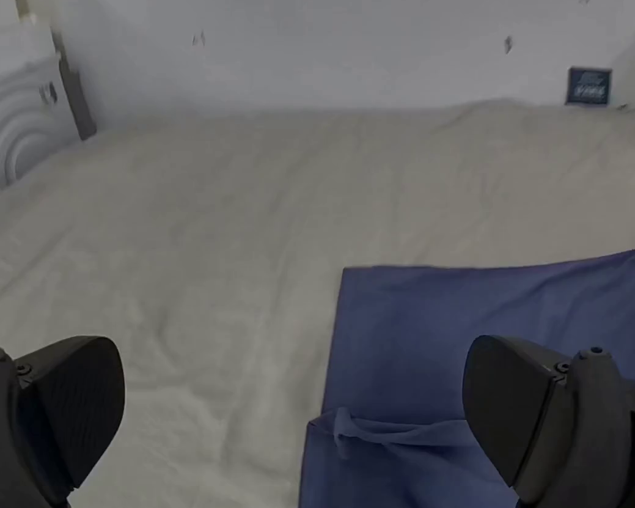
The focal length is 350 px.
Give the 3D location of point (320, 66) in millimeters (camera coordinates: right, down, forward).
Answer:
(15, -561, 936)

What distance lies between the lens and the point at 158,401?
319mm

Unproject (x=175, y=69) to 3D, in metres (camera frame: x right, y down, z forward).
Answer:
(-0.498, -0.624, 1.014)

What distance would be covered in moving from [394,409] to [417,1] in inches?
38.25

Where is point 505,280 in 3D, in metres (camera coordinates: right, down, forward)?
(0.228, 0.042, 0.388)

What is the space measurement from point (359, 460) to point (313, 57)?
1.004 m

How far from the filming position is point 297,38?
2.915 feet

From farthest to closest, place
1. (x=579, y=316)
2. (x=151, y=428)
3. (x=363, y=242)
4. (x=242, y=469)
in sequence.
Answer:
(x=363, y=242), (x=579, y=316), (x=151, y=428), (x=242, y=469)

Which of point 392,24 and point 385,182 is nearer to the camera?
point 385,182

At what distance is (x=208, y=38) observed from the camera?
0.922 meters

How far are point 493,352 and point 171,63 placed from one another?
126.2cm

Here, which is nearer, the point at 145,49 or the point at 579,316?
the point at 579,316

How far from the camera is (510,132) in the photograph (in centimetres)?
69.0

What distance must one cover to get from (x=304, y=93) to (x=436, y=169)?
1.932ft

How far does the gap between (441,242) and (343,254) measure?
135 mm

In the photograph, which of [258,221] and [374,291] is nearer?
[374,291]

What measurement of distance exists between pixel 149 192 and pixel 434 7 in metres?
0.891

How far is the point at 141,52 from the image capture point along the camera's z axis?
982mm

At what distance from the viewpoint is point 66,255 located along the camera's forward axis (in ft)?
1.656

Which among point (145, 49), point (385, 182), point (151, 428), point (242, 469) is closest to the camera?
point (242, 469)

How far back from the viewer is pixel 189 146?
0.819 meters

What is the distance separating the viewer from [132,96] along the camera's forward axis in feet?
3.636

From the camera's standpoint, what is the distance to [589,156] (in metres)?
0.566
